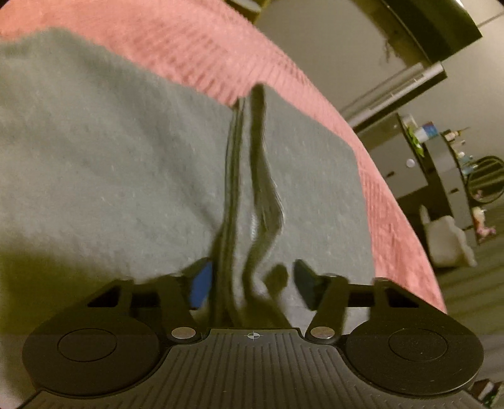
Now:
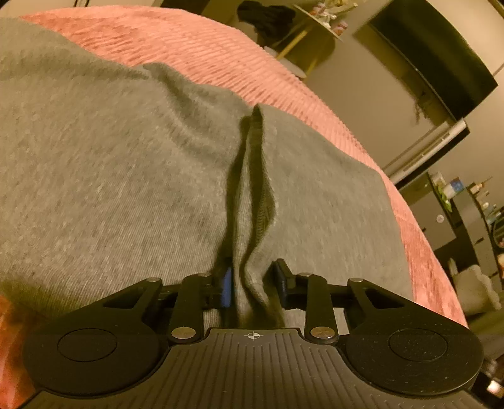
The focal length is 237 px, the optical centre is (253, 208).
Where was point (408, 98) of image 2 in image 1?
[378, 35]
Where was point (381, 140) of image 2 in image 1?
[346, 76]
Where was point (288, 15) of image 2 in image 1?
out of view
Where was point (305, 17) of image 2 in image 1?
out of view
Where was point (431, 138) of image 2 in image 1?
[402, 78]
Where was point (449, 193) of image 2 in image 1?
[420, 137]
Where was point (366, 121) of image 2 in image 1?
[329, 57]
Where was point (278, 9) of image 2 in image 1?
out of view
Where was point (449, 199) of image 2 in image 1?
[421, 143]
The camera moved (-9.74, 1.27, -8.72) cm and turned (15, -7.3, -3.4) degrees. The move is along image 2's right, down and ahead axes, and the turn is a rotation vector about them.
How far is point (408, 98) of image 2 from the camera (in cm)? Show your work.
Match in image 1: (378, 35)
Lens distortion: too large to triangulate
Estimated depth: about 140.3 cm
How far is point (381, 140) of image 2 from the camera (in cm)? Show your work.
Match in image 1: (346, 76)
Lens distortion: too large to triangulate
Estimated depth: about 168.9 cm
